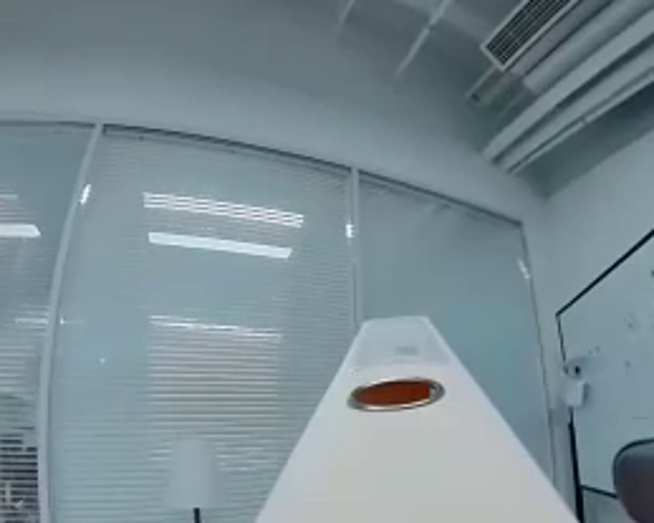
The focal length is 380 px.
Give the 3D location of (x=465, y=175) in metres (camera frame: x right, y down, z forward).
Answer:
(0.752, -0.508, 2.101)

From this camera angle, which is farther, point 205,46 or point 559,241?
point 559,241

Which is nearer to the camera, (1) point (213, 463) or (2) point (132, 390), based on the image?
(1) point (213, 463)

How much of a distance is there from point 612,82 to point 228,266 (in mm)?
2029

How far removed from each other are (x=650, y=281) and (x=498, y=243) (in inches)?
41.56

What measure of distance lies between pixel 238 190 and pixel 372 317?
732 mm

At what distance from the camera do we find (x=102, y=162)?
1452 mm

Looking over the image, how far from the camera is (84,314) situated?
3.936 feet

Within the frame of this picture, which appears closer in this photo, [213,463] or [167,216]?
[213,463]

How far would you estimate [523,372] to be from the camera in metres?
1.680

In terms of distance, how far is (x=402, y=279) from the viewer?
1663 mm

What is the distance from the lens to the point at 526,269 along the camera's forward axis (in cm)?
199.5

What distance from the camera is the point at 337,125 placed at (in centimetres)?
190.5

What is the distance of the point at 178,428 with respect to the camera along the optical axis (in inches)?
44.54

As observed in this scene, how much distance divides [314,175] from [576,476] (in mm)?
1829

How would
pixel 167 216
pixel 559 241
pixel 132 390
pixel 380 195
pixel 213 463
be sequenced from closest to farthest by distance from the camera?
pixel 213 463
pixel 132 390
pixel 167 216
pixel 380 195
pixel 559 241

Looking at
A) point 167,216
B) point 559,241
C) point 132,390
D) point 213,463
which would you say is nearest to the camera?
point 213,463

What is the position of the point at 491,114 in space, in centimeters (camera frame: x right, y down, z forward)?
(104.9, -103.9, 247.3)

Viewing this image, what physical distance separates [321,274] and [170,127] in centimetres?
85.5

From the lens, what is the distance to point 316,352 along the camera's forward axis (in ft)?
4.560

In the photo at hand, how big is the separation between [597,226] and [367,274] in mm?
1390

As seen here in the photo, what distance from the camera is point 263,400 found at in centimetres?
125.3

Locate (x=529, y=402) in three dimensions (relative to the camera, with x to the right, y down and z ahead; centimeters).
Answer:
(99.4, 66.6, 161.0)
